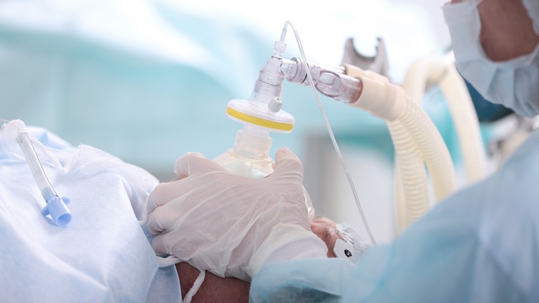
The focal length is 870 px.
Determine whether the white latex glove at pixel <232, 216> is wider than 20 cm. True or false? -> false
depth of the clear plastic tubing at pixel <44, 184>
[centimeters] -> approx. 82.9 cm
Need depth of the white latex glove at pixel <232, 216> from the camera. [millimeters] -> approx. 864 mm
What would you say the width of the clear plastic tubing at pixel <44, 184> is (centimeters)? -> approx. 1.1 cm
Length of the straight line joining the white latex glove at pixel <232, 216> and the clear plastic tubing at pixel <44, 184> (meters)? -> approx. 0.184 m
